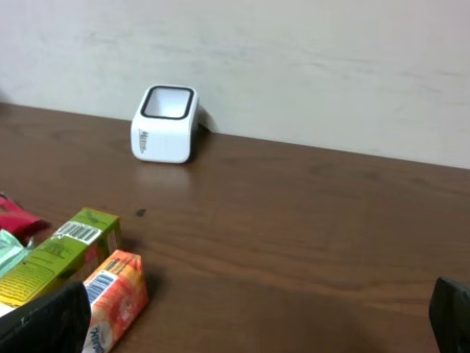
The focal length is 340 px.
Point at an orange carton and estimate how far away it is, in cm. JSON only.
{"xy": [115, 285], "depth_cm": 23.9}
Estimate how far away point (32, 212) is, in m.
0.384
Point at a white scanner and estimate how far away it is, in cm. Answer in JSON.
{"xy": [164, 125], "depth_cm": 48.5}
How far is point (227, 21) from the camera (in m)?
0.531
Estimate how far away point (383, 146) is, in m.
0.584
